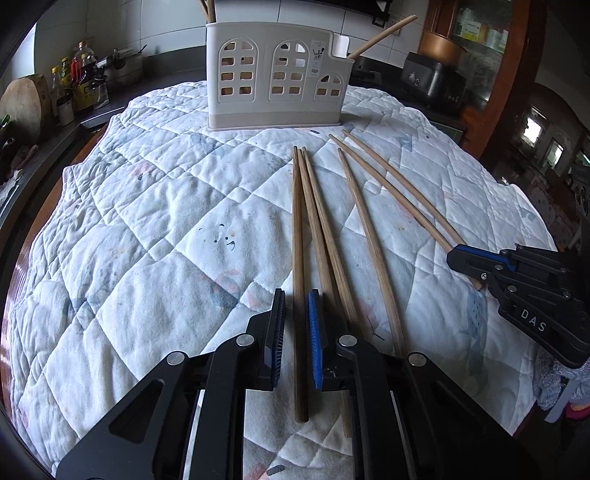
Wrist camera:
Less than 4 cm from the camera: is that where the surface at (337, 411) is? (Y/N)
N
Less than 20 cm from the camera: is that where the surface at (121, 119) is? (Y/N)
N
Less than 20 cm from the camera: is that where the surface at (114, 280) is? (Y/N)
Y
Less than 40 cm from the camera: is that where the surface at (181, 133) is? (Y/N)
Y
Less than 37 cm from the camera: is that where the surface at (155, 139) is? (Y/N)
Y
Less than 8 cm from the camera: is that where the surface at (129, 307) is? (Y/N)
N
